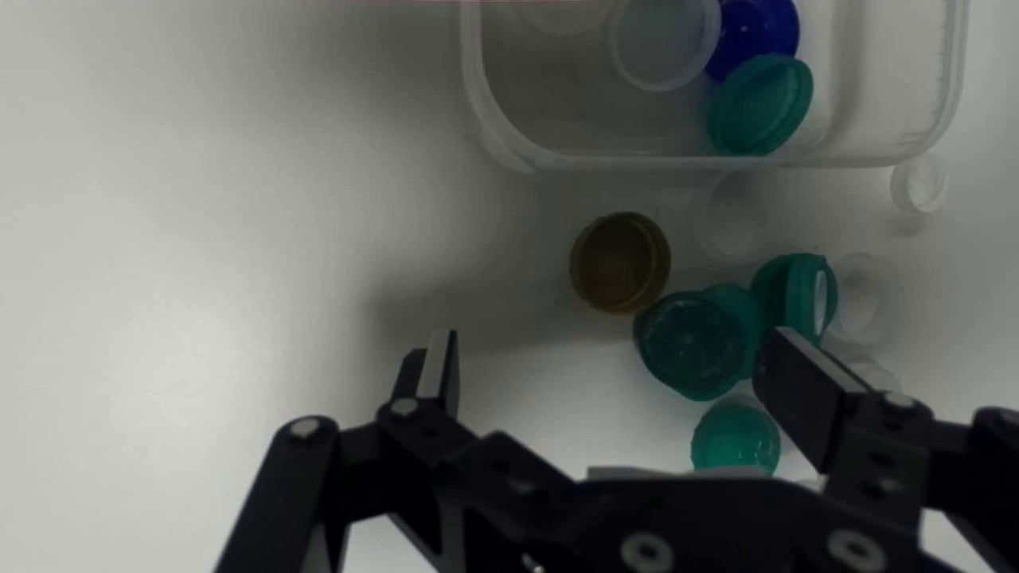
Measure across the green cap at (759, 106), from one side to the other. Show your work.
Actual size ≈ 3.6 cm
Edges: (719, 88), (799, 124)
Size in the image = √((799 − 719)² + (124 − 88)²) = 88 px
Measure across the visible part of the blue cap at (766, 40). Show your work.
Actual size ≈ 3.2 cm
Edges: (719, 40), (798, 40)
Size in the image = 798 − 719 = 79 px
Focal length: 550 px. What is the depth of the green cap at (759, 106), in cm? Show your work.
Depth = focal length × actual size / size in the image = 550 × 3.6 / 88 = 22.5 cm
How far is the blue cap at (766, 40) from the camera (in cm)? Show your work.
Depth = focal length × actual size / size in the image = 550 × 3.2 / 79 = 22.3 cm
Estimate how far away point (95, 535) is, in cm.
17.7
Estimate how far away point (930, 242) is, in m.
0.269
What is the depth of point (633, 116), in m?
0.215
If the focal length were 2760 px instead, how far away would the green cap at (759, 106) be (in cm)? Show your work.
Depth = focal length × actual size / size in the image = 2760 × 3.6 / 88 = 112.9 cm
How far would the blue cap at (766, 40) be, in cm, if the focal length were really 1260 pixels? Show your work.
Depth = focal length × actual size / size in the image = 1260 × 3.2 / 79 = 51.0 cm
